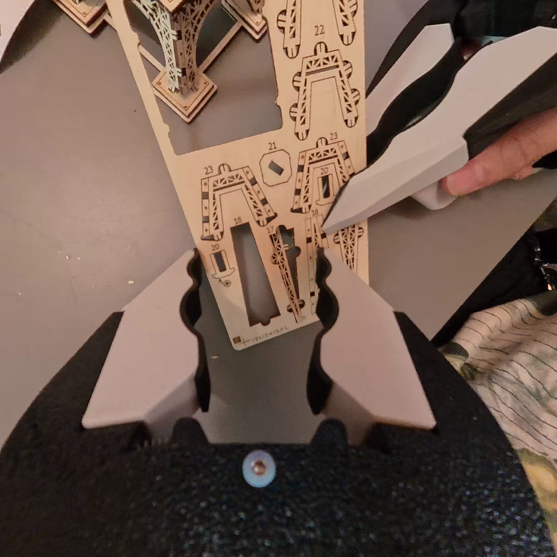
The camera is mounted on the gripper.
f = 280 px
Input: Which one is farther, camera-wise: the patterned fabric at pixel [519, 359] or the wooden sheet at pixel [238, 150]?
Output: The patterned fabric
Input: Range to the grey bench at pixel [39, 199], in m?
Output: 0.133 meters
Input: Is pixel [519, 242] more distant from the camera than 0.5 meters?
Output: No
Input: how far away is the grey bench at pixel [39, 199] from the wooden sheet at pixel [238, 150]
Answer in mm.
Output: 107 millimeters
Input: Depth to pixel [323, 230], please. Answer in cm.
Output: 14.6 centimeters
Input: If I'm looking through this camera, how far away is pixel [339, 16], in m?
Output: 0.105 meters
